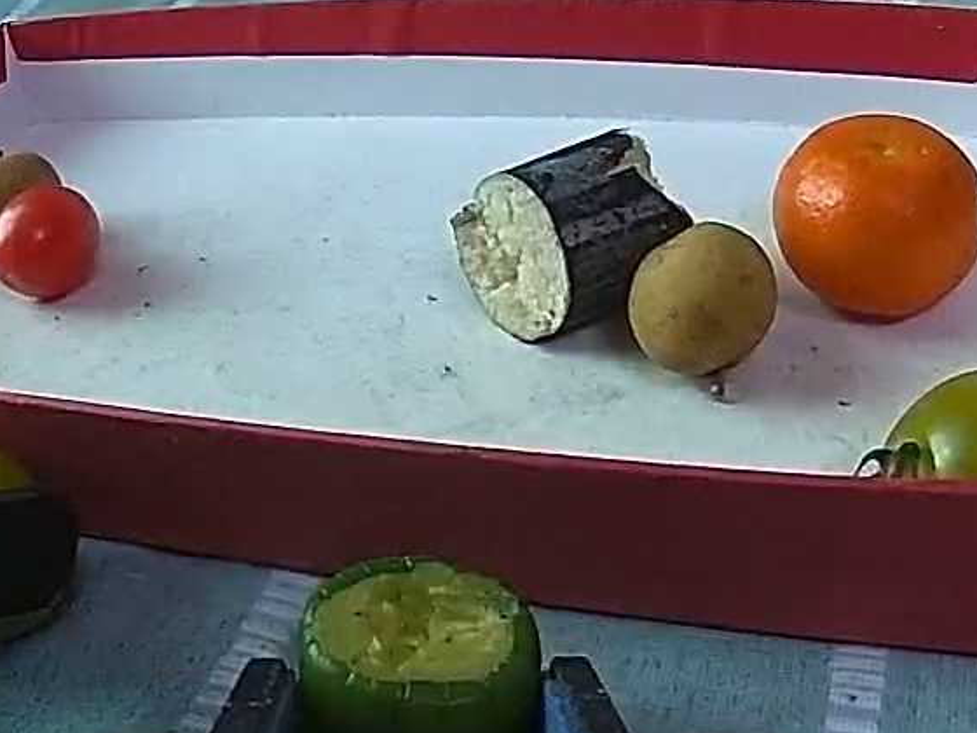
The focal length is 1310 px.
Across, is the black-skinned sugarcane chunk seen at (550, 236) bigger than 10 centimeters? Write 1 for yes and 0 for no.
0
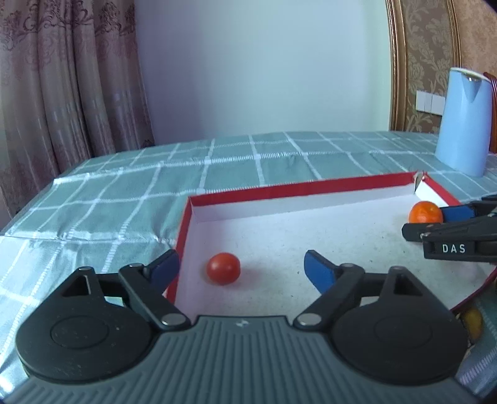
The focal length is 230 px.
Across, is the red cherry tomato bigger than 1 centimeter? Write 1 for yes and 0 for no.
1
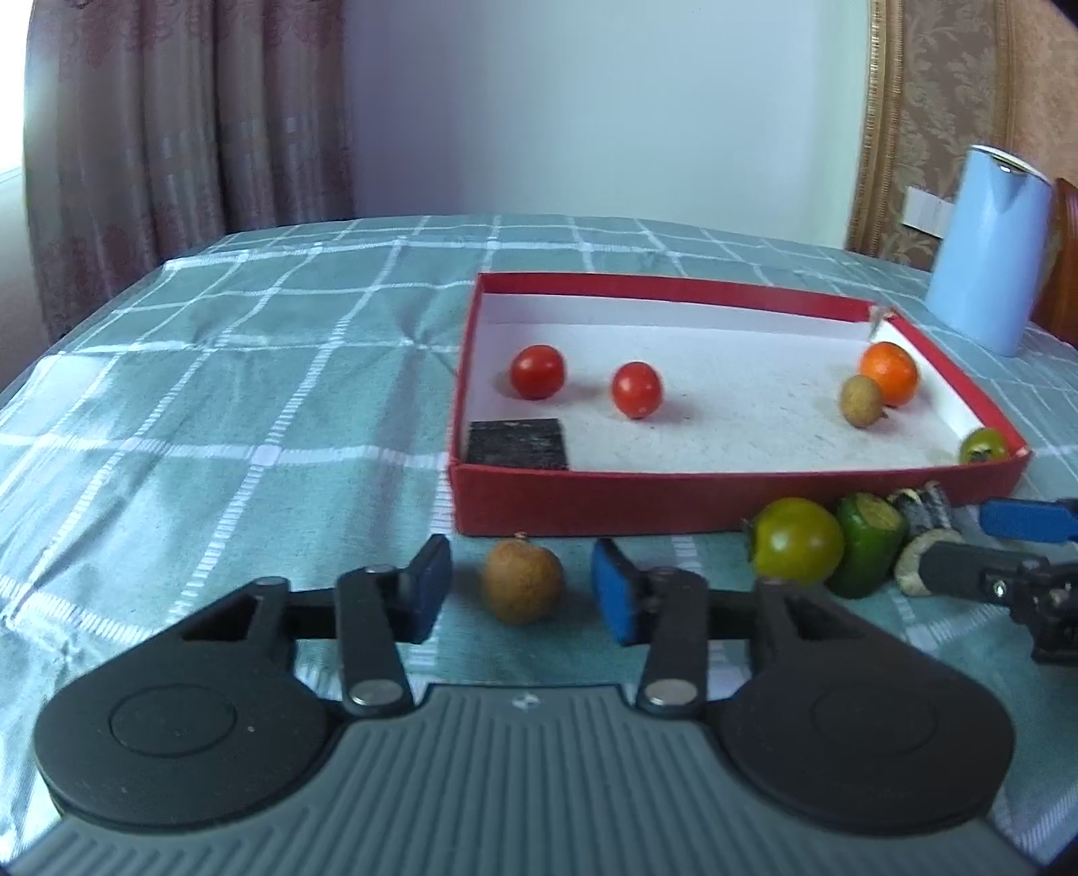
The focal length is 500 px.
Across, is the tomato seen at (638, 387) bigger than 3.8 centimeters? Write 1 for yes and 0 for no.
0
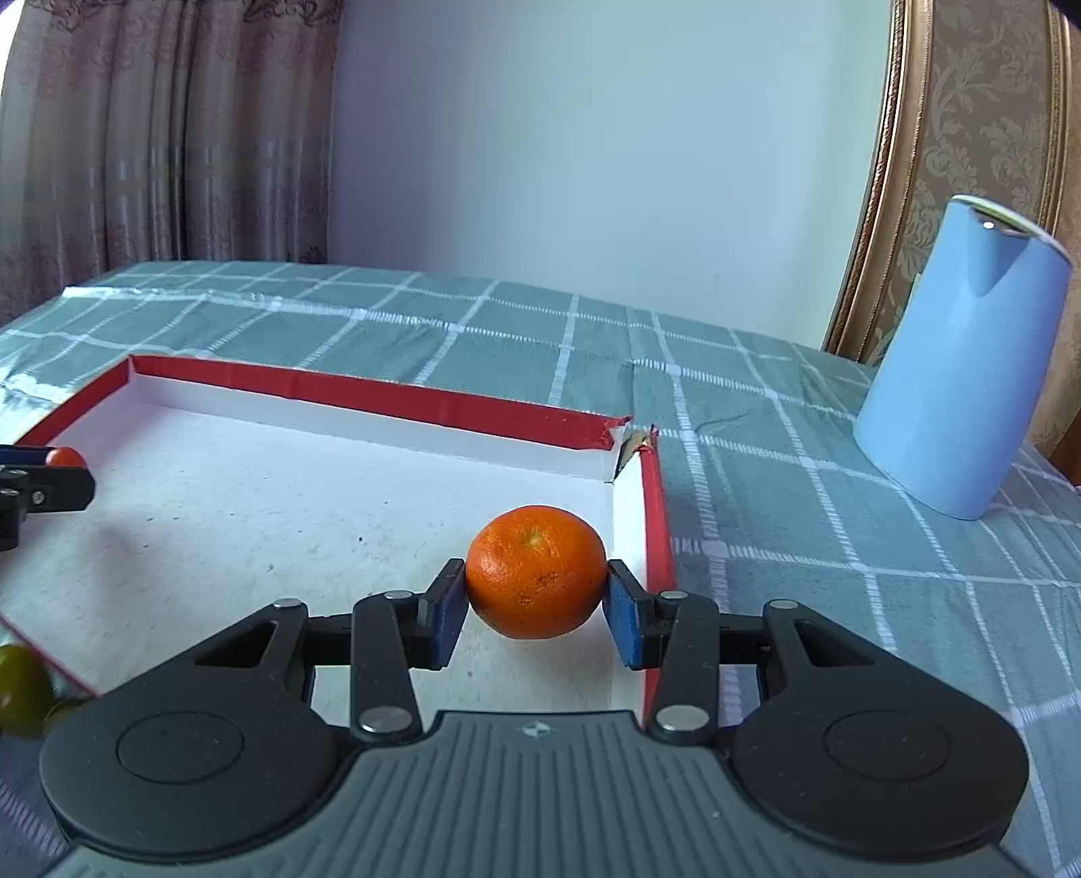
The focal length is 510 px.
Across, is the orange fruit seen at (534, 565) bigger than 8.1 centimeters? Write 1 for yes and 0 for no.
0
